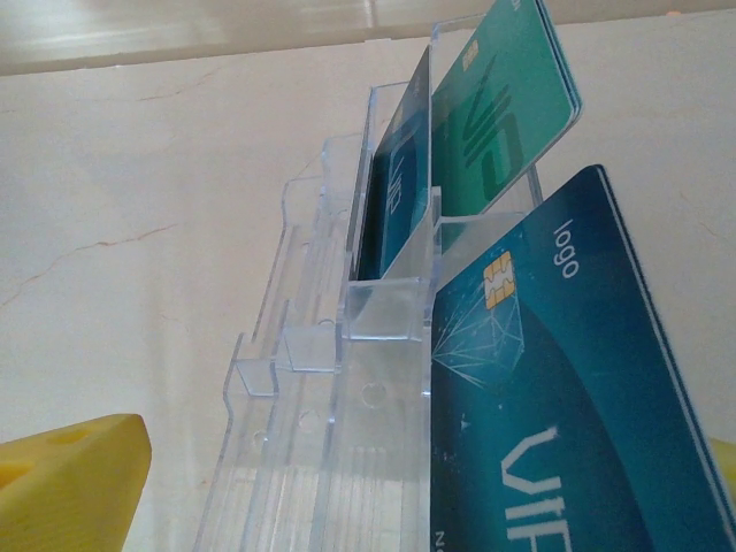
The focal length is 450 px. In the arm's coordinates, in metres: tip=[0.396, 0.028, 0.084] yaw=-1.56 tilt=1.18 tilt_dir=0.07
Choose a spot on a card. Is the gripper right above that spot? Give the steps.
Card: at (570, 445)
Spot straight below the gripper: (399, 515)
Error right in the image ≈ 0.031 m
Error up in the image ≈ -0.012 m (measured parallel to the ground, though from here the point appears above the landing spot)
Image right, in the arm's axes = (cos(yaw), sin(yaw)) = (cos(-1.56), sin(-1.56)) = (0.011, -1.000)
Image up, in the arm's axes = (-sin(yaw), cos(yaw)) = (1.000, 0.011)
Move = error right * image right + error up * image up = 0.031 * (0.011, -1.000) + (-0.012) * (1.000, 0.011) = (-0.012, -0.031) m
Goal = tip + move = (0.396, 0.028) + (-0.012, -0.031) = (0.384, -0.003) m
Length of the move = sqrt((-0.012)^2 + (-0.031)^2) = 0.033 m
Lined up (within 0.02 m)? 0.033 >= 0.02, so no
